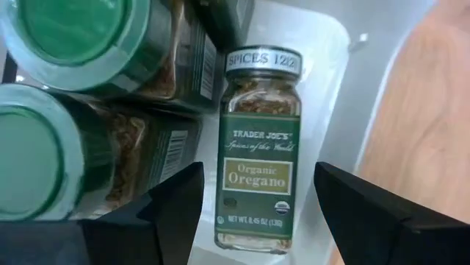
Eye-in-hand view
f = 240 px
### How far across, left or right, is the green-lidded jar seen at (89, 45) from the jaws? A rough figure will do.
My estimate is 5 centimeters left.

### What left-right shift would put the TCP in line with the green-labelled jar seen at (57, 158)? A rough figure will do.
6 centimeters left to line up with the green-labelled jar seen at (57, 158).

